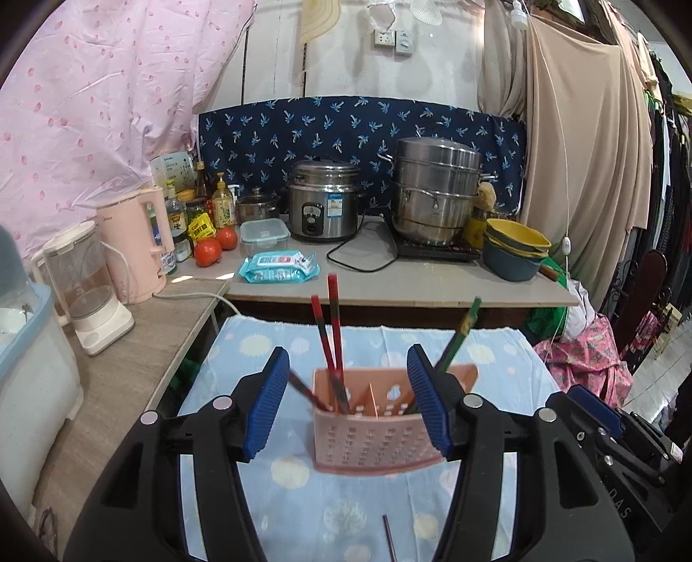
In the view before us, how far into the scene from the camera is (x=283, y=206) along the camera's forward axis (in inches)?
42.94

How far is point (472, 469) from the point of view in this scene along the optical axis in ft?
0.157

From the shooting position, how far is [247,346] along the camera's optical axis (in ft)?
1.524

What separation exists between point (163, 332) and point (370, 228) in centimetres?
83.9

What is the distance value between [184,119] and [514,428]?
1197 millimetres

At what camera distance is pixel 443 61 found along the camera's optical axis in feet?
2.786

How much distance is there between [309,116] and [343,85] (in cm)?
23.9

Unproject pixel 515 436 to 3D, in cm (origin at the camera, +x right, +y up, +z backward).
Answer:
(5.3, -4.9, -6.0)

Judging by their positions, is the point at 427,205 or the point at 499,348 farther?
the point at 427,205

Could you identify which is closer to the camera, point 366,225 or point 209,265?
point 209,265

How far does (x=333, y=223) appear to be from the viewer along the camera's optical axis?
2.740ft

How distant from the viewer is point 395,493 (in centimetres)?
25.1

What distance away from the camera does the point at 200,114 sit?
86.8 cm

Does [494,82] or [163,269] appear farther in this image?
[494,82]

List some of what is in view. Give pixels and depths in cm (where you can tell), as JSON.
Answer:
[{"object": "pink kettle", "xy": [139, 242], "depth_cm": 44.8}, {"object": "steel steamer pot", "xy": [437, 190], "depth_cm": 69.5}, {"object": "counter", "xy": [389, 285], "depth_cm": 66.3}, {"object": "wipes pack", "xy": [279, 266], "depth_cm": 63.9}, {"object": "clear kettle", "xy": [87, 285]}, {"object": "light blue dotted cloth", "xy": [299, 510]}]

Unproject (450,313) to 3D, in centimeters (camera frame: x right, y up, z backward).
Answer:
(27.1, -8.7, -65.7)

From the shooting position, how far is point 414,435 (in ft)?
0.768

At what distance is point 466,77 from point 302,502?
151.5cm
